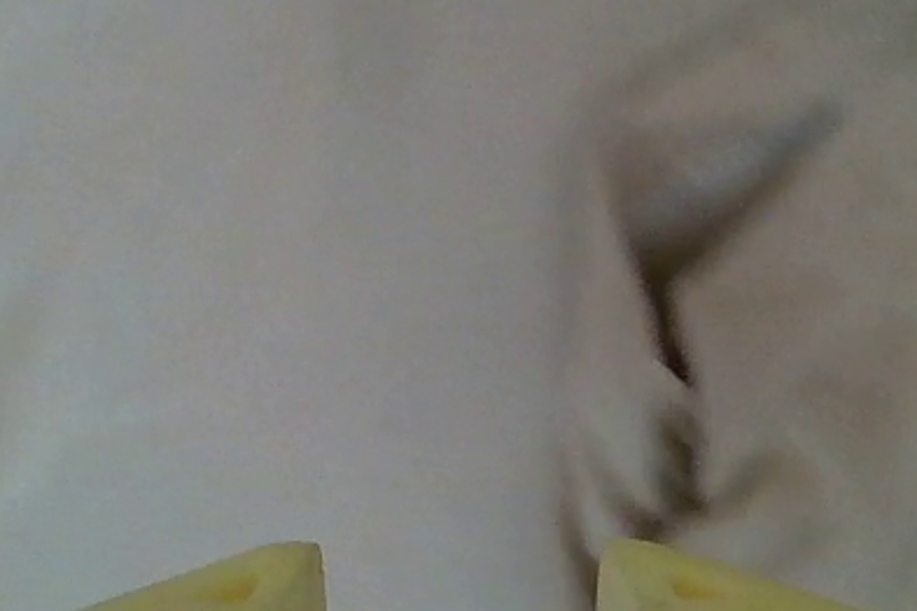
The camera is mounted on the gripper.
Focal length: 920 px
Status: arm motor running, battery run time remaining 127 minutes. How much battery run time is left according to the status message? 127 minutes
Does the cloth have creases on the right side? Yes, it does.
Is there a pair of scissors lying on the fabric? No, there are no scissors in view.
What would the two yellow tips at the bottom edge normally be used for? Gripping and picking things up
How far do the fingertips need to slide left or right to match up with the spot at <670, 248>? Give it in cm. right: 3.1 cm
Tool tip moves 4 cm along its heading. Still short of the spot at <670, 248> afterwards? yes
